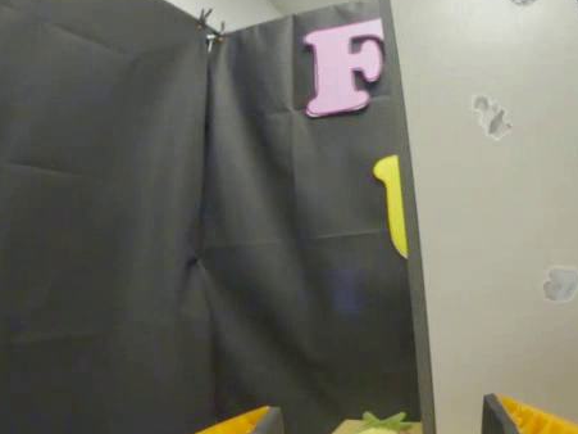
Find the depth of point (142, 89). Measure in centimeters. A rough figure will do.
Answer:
108 cm.
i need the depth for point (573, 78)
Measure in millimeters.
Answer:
381 mm.
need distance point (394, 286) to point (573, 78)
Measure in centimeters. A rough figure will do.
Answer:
79 cm.
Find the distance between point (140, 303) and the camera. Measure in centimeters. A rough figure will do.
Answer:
99 cm.
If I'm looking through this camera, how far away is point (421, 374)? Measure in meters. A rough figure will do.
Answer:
0.45 m.
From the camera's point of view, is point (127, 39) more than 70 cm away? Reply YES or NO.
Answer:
YES.
